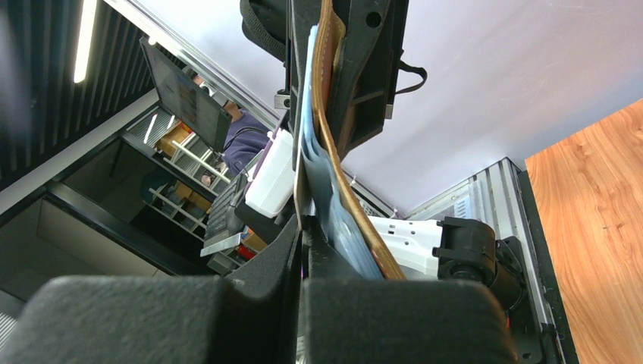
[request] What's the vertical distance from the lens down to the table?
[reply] approximately 42.8 centimetres
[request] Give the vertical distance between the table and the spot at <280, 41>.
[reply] approximately 45.5 centimetres
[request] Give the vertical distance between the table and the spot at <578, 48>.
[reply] approximately 11.6 centimetres
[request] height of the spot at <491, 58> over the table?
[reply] approximately 19.1 centimetres
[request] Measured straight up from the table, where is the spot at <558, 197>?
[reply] approximately 0.0 centimetres
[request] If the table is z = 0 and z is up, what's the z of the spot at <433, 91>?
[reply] approximately 20.9 centimetres
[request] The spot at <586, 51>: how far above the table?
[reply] approximately 10.6 centimetres
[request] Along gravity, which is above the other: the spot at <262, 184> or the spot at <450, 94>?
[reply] the spot at <262, 184>
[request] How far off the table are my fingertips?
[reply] approximately 38.3 centimetres
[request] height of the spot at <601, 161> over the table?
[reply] approximately 0.0 centimetres
